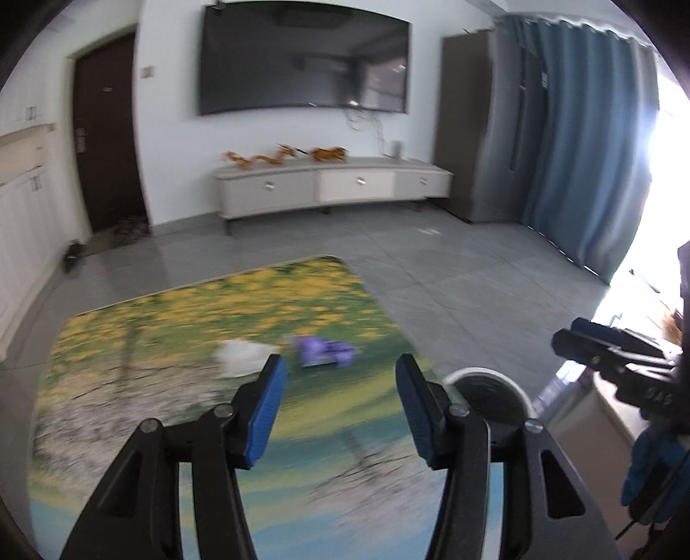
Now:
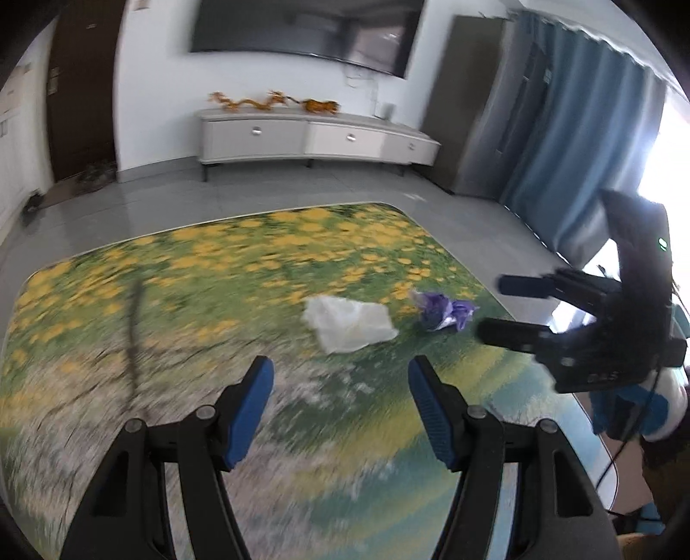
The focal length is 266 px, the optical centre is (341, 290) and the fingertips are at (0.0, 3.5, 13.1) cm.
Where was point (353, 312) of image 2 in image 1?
[248, 350]
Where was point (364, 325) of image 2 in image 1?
[255, 359]
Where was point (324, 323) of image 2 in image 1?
[226, 357]
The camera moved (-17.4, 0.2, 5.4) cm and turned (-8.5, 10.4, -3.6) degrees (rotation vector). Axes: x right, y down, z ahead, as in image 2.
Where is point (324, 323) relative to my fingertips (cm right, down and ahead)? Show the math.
In image 1: (226, 357)
Lens distortion: too large to triangulate
Depth by eye ≈ 20.9 cm
Right of the camera = (x − centre x) × depth ÷ focal length = (324 − 341) × 20.9 ÷ 266 = -1.3 cm
Down from the camera = (y − centre y) × depth ÷ focal length = (323 − 290) × 20.9 ÷ 266 = 2.6 cm
From the fingertips = (right, down, depth) − fingertips = (-1.3, 2.6, 20.9) − (0.0, 3.5, 13.1) = (-1.3, -0.9, 7.8) cm
Between the fingers? no
